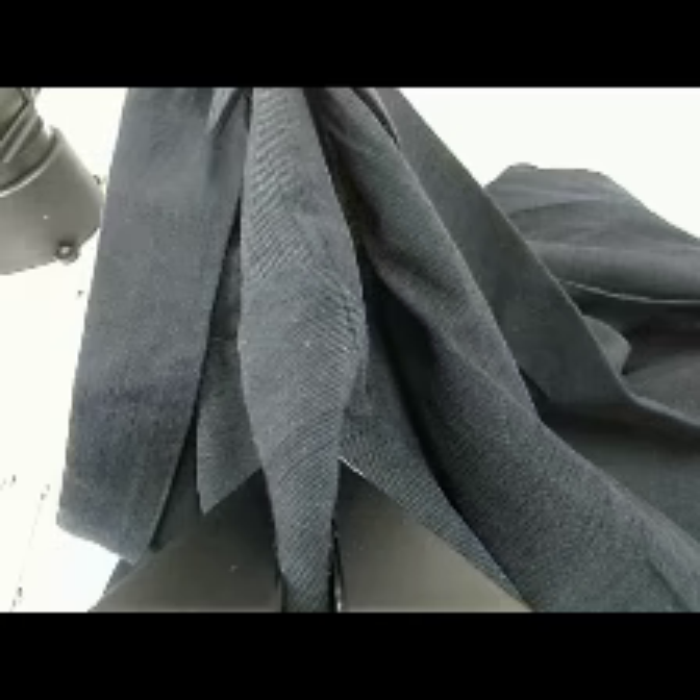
> How far is the surface at (60, 592) from where the picture was taken?
A) 0.250 meters
B) 0.152 meters
C) 0.411 meters
C) 0.411 meters
> dist the surface at (570, 235) to the surface at (610, 254)?
A) 0.160 meters
B) 0.042 meters
C) 0.022 meters
D) 0.082 meters
B) 0.042 meters
> How far from the camera would you say the surface at (45, 379) is?
A) 0.084 meters
B) 0.543 meters
C) 0.292 meters
D) 0.157 meters
B) 0.543 meters
> Compute the depth of the surface at (576, 264) in camera coordinates.
A) 0.117 meters
B) 0.655 meters
C) 0.208 meters
D) 0.369 meters
D) 0.369 meters
> what depth is the surface at (570, 235) at
A) 0.104 meters
B) 0.405 meters
C) 0.206 meters
D) 0.053 meters
B) 0.405 meters
> Is the distance from the camera to the surface at (595, 245) smaller than the distance from the camera to the surface at (57, 323)?
A) Yes
B) No
A) Yes
> From where this photo was taken, how far away is the surface at (610, 254)?
A) 0.367 meters
B) 0.255 meters
C) 0.177 meters
D) 0.123 meters
A) 0.367 meters
